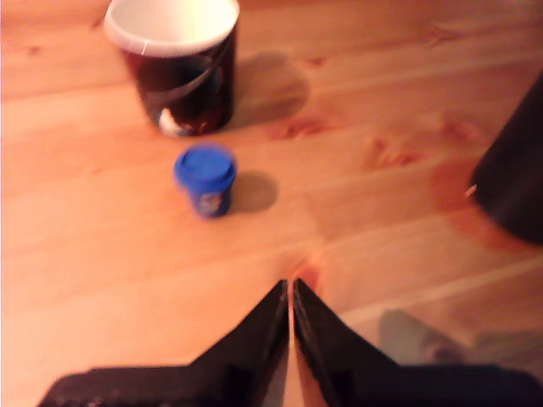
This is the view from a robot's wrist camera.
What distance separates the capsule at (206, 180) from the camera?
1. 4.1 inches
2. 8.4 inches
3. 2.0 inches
2

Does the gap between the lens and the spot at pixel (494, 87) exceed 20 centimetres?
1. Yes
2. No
1

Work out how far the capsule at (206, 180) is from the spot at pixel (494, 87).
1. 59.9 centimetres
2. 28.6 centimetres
2

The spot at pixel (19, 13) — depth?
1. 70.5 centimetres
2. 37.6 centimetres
2

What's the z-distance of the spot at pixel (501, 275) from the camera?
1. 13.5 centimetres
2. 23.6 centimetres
2

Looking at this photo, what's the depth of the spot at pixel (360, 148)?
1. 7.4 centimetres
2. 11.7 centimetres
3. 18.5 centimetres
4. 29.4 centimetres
4

